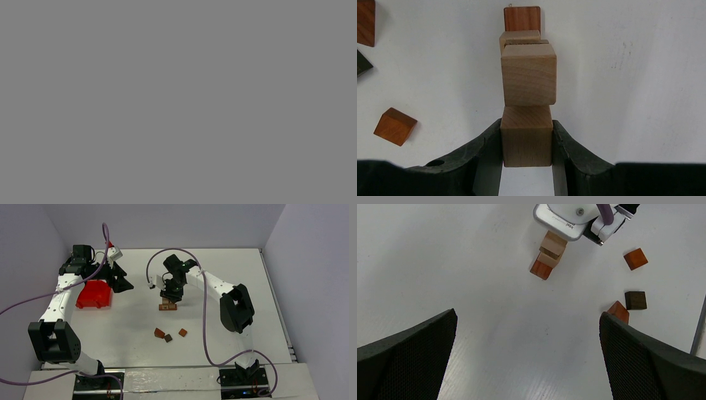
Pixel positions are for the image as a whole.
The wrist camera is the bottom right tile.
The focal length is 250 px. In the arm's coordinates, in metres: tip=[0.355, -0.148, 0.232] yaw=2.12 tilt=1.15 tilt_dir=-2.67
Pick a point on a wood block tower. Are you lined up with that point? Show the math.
Wood block tower: at (548, 257)
Where the gripper would land, going straight down: (506, 338)
Error right in the picture: about 0.054 m
Error up in the picture: about 0.113 m
Picture right, in the arm's axes = (cos(yaw), sin(yaw)) = (cos(2.12), sin(2.12)) = (-0.522, 0.853)
Picture up, in the arm's axes = (-sin(yaw), cos(yaw)) = (-0.853, -0.522)
Move = error right * picture right + error up * picture up = 0.054 * (-0.522, 0.853) + 0.113 * (-0.853, -0.522) = (-0.125, -0.013) m
Goal = tip + move = (0.355, -0.148) + (-0.125, -0.013) = (0.230, -0.161) m
Length of the move = sqrt((-0.125)^2 + (-0.013)^2) = 0.126 m
Lined up (within 0.02 m)? 0.126 >= 0.02, so no
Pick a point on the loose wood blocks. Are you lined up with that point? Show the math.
Loose wood blocks: at (635, 300)
Where the gripper would land, going straight down: (506, 338)
Error right in the picture: about 0.207 m
Error up in the picture: about 0.064 m
Picture right, in the arm's axes = (cos(yaw), sin(yaw)) = (cos(2.12), sin(2.12)) = (-0.522, 0.853)
Picture up, in the arm's axes = (-sin(yaw), cos(yaw)) = (-0.853, -0.522)
Move = error right * picture right + error up * picture up = 0.207 * (-0.522, 0.853) + 0.064 * (-0.853, -0.522) = (-0.163, 0.143) m
Goal = tip + move = (0.355, -0.148) + (-0.163, 0.143) = (0.192, -0.005) m
Length of the move = sqrt((-0.163)^2 + 0.143^2) = 0.217 m
Lined up (within 0.02 m)? 0.217 >= 0.02, so no
